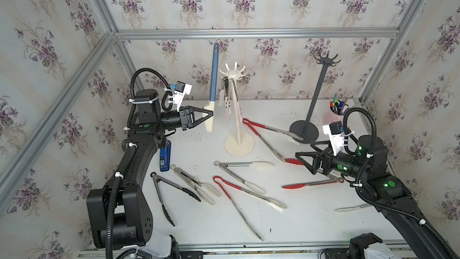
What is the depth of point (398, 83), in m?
1.019
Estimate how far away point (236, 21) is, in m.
0.967
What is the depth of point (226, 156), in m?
1.021
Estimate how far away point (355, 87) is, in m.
1.242
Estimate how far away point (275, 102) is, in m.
1.242
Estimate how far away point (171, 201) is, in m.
0.883
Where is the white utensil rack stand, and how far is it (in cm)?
(238, 146), 104.4 cm
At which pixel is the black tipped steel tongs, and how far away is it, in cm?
(157, 177), 93.2 cm
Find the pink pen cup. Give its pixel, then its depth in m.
(337, 106), 1.044 m
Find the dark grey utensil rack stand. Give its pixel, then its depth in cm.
(306, 131), 109.1 cm
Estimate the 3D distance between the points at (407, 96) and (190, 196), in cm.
99.8
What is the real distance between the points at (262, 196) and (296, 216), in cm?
14.6
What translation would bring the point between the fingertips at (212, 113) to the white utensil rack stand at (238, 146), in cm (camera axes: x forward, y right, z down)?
29.8, 7.1, 13.8
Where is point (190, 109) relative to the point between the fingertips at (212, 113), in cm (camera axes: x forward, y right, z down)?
-4.5, -6.0, -1.1
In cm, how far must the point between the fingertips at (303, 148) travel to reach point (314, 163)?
8.7
